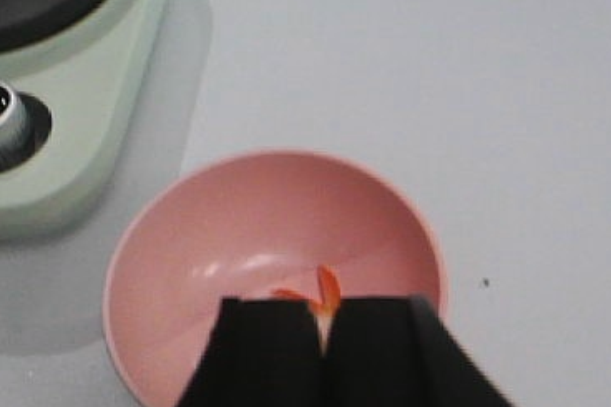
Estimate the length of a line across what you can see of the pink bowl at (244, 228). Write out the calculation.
Actual span: about 13.4 cm
Edges: (105, 322), (411, 205)
Apparent span = sqrt((411 - 105)^2 + (322 - 205)^2) = 328 px
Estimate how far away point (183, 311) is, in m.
0.363
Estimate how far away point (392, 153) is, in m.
0.440
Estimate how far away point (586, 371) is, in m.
0.360
